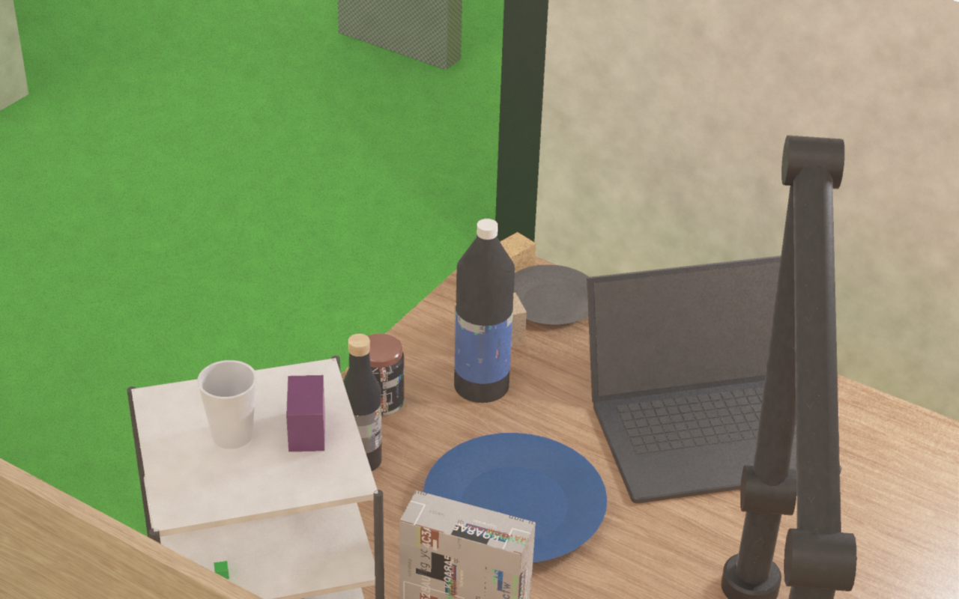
As for the box near (306, 413) and the plate near (526, 487), the farther away is the plate.
The distance from the camera to the laptop near (682, 373) is 2.5 m.
A string stretched from the box near (306, 413) to the plate near (526, 487) would measure 0.5 m.
